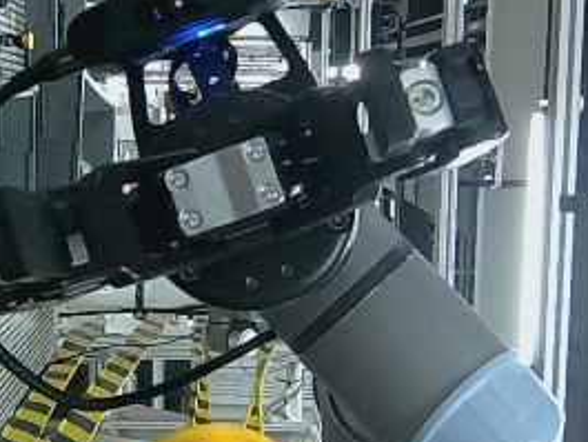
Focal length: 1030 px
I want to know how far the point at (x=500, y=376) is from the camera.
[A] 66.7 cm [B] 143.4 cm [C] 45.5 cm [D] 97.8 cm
C
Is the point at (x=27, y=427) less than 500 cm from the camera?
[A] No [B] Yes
B
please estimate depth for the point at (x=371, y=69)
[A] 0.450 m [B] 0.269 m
B
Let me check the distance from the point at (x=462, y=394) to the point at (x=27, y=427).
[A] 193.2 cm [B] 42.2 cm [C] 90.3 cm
A
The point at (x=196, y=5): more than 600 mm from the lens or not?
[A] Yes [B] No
B
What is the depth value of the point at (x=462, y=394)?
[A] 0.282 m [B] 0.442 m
B
